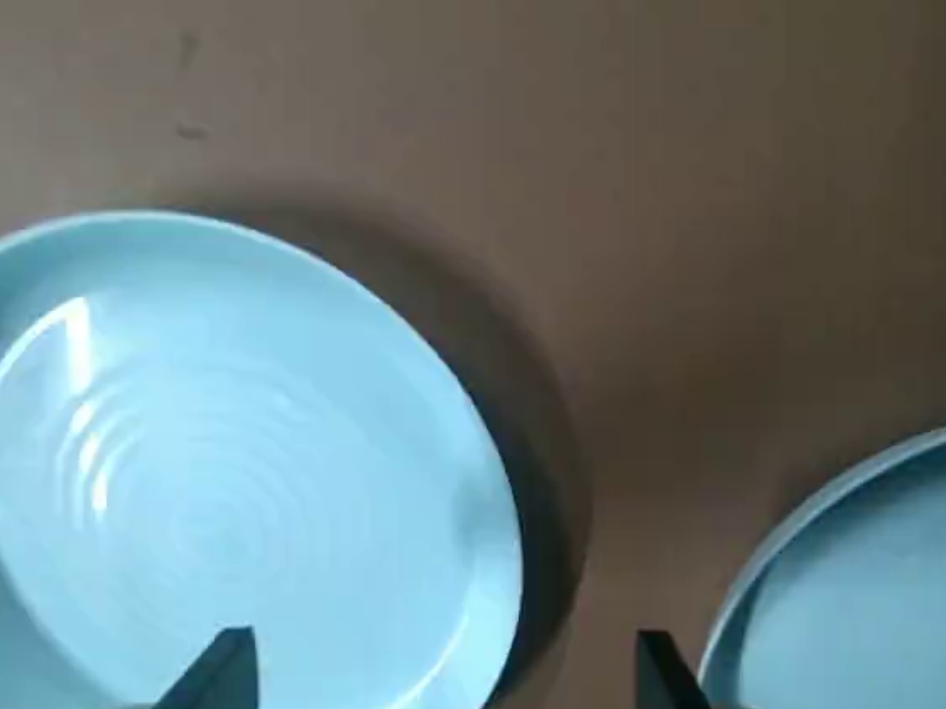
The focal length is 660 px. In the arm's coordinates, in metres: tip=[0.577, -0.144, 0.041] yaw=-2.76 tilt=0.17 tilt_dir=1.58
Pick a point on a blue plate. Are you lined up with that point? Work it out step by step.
Blue plate: at (212, 438)
Spot straight below the gripper: (466, 557)
Gap right in the image ≈ -0.073 m
Gap up in the image ≈ 0.036 m
Image right, in the arm's axes = (cos(yaw), sin(yaw)) = (cos(-2.76), sin(-2.76)) = (-0.928, -0.372)
Image up, in the arm's axes = (-sin(yaw), cos(yaw)) = (0.372, -0.928)
Move = gap right × image right + gap up × image up = -0.073 × (-0.928, -0.372) + 0.036 × (0.372, -0.928) = (0.081, -0.006) m
Goal = tip + move = (0.577, -0.144) + (0.081, -0.006) = (0.658, -0.150) m
Distance to move = √(0.081² + (-0.006)²) = 0.081 m
Lined up (within 0.02 m)? 0.081 ≥ 0.02, so no
